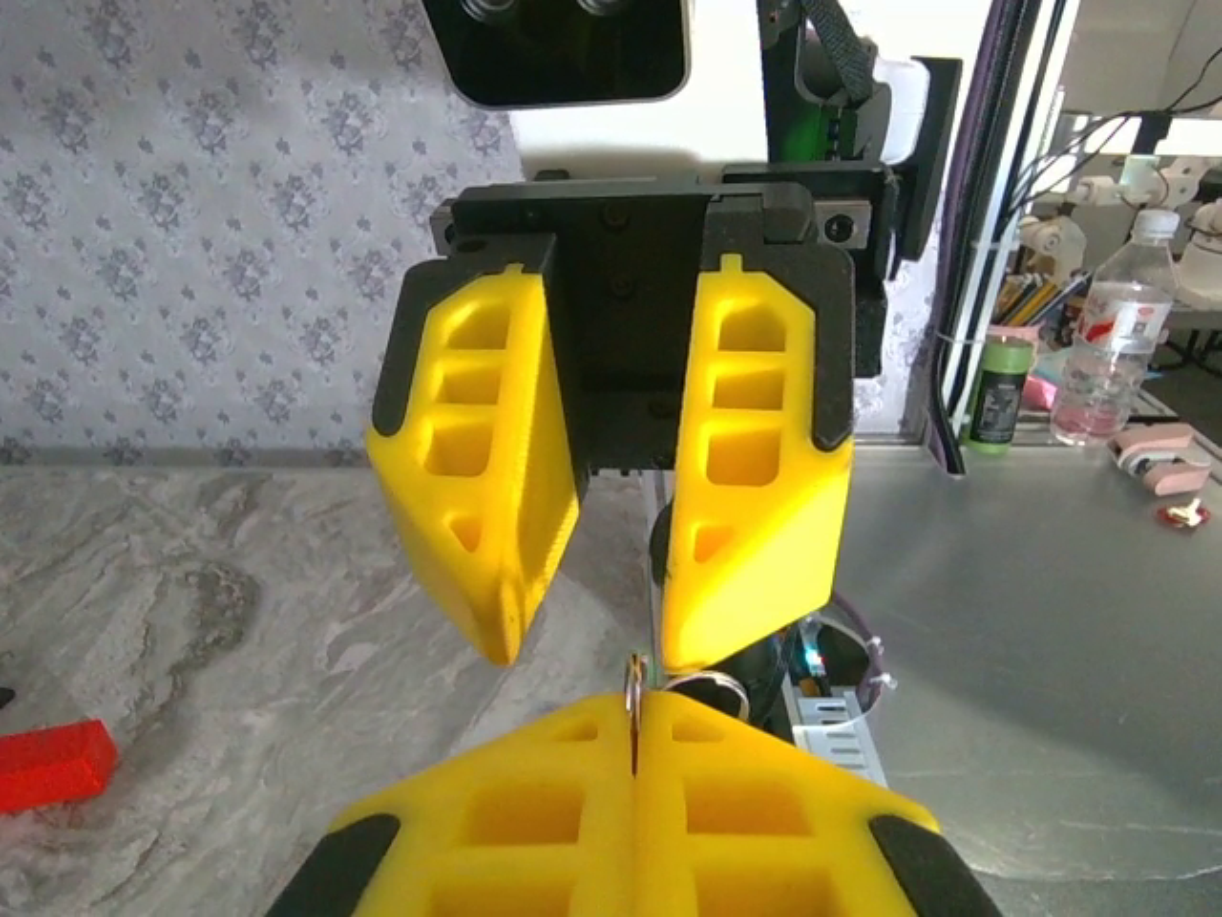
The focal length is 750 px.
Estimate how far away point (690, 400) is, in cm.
11.3
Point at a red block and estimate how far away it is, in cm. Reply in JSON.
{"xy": [52, 765], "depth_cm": 39.5}
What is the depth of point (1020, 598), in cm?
56.0
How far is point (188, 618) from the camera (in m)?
0.53
